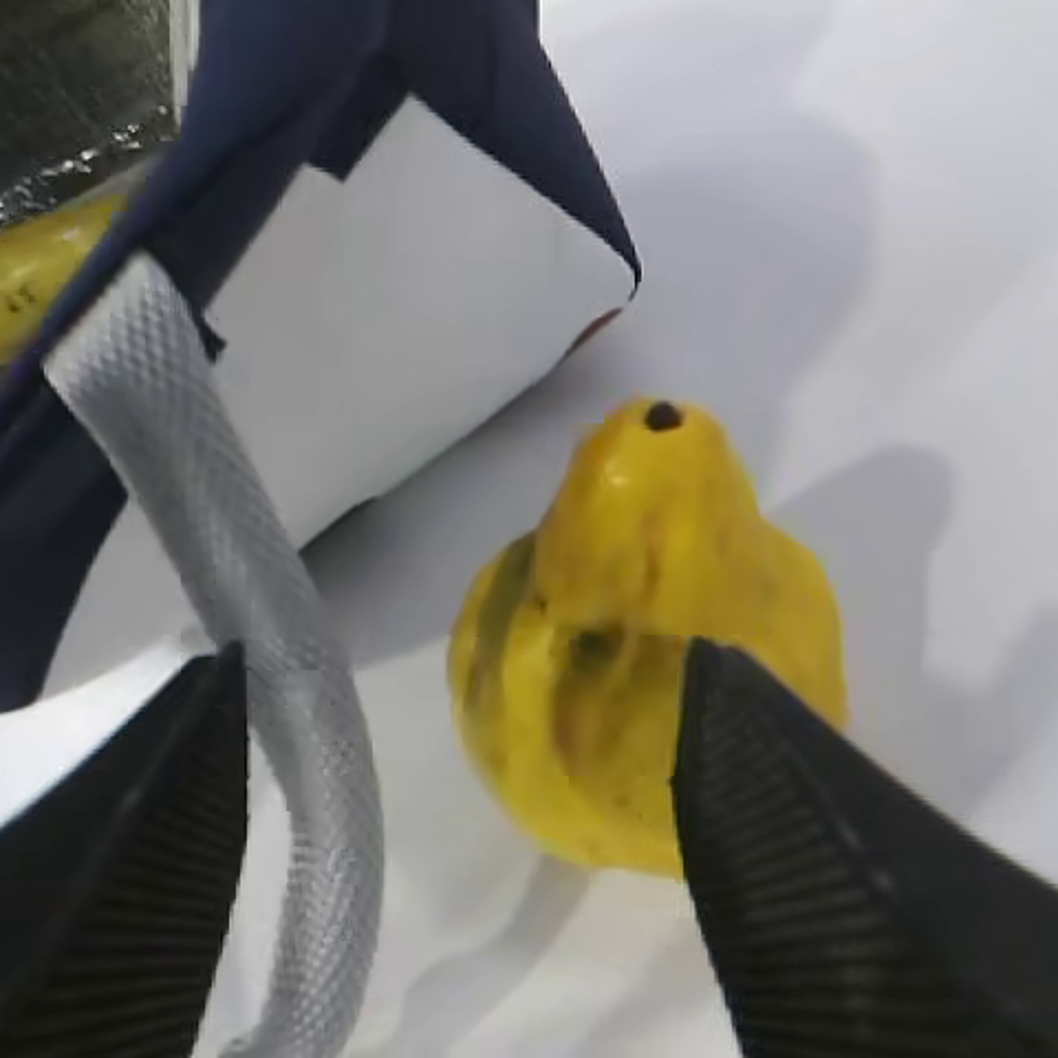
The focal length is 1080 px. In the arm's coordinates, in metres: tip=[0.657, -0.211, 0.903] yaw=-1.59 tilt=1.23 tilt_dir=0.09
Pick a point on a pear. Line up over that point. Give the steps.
Pear: pixel (642, 629)
Spot straight below the gripper: (632, 1030)
Gap right in the picture ≈ 0.018 m
Gap up in the picture ≈ 0.039 m
Picture right, in the arm's axes = (cos(yaw), sin(yaw)) = (cos(-1.59), sin(-1.59)) = (-0.019, -1.000)
Picture up, in the arm's axes = (-sin(yaw), cos(yaw)) = (1.000, -0.019)
Move = gap right * picture right + gap up * picture up = 0.018 * (-0.019, -1.000) + 0.039 * (1.000, -0.019) = (0.039, -0.019) m
Target = tip + move = (0.657, -0.211) + (0.039, -0.019) = (0.696, -0.230) m
Length of the move = sqrt(0.039^2 + (-0.019)^2) = 0.043 m
Lined up before the move (within 0.02 m)? 0.043 >= 0.02, so no
